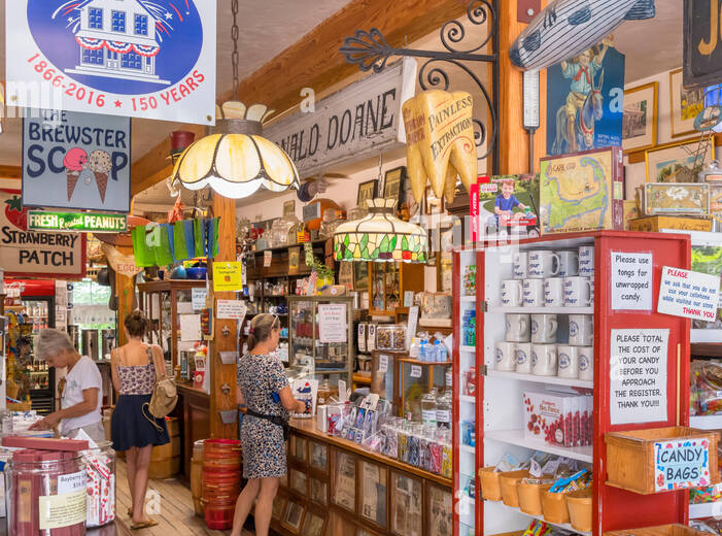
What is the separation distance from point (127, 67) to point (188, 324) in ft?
22.4

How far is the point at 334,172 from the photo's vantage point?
920 centimetres

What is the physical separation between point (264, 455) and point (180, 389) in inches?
126

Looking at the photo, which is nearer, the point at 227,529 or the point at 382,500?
the point at 382,500

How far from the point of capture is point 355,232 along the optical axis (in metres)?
6.26

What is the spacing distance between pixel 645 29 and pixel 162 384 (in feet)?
16.2

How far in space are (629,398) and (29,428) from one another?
4977 mm

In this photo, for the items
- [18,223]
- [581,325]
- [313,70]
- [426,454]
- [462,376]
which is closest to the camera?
[581,325]

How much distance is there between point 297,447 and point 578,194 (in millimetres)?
4109

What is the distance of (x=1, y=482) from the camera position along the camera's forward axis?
458 centimetres

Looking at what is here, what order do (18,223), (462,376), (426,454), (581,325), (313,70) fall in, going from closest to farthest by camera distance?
(581,325) < (462,376) < (426,454) < (313,70) < (18,223)

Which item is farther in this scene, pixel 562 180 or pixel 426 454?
pixel 426 454

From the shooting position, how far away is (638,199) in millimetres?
3553

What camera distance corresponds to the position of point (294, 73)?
671 cm

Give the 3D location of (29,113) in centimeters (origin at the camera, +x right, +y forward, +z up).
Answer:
(-242, 705, 113)

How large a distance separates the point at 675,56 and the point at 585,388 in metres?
3.33

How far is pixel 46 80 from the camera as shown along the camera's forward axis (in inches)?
130

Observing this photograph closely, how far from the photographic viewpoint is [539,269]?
350cm

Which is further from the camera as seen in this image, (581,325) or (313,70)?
(313,70)

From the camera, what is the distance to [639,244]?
10.2 feet

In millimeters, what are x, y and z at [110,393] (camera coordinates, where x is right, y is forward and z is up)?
(-4210, 16037, -2135)

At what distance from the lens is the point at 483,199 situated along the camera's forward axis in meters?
3.81

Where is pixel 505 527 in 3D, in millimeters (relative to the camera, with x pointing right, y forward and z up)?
(610, 3790, -1096)
